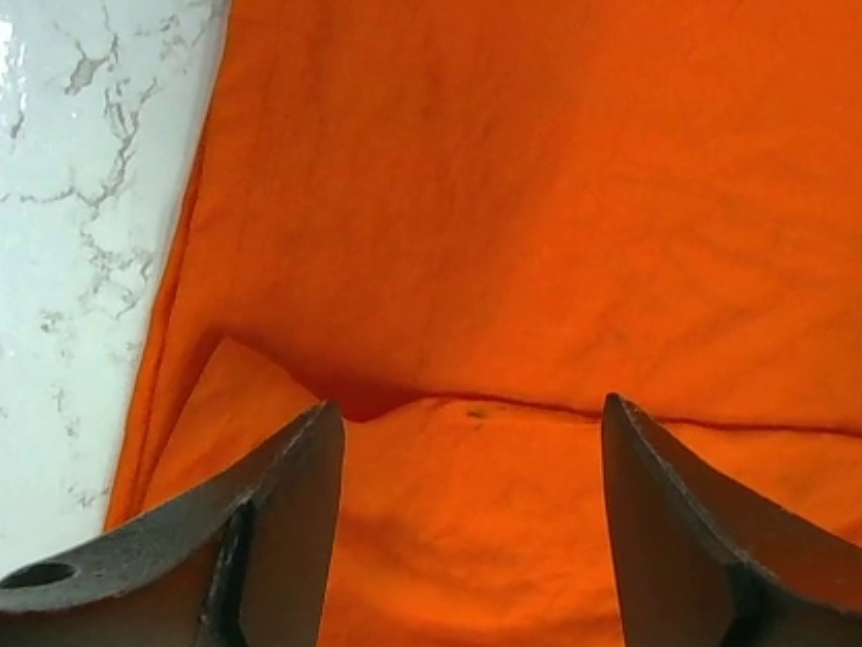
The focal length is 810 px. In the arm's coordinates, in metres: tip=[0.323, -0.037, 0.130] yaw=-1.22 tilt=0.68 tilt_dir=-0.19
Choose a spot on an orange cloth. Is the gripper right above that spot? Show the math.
Orange cloth: pixel (577, 125)
Spot straight below the gripper: (326, 271)
Offset right in the image ≈ 0.087 m
Offset up in the image ≈ 0.040 m
Image right, in the arm's axes = (cos(yaw), sin(yaw)) = (cos(-1.22), sin(-1.22)) = (0.344, -0.939)
Image up, in the arm's axes = (-sin(yaw), cos(yaw)) = (0.939, 0.344)
Move = offset right × image right + offset up × image up = 0.087 × (0.344, -0.939) + 0.040 × (0.939, 0.344) = (0.067, -0.068) m
Target = tip + move = (0.323, -0.037) + (0.067, -0.068) = (0.390, -0.105) m
Distance to move = √(0.067² + (-0.068)²) = 0.095 m
Lined up (within 0.02 m)? 0.095 ≥ 0.02, so no
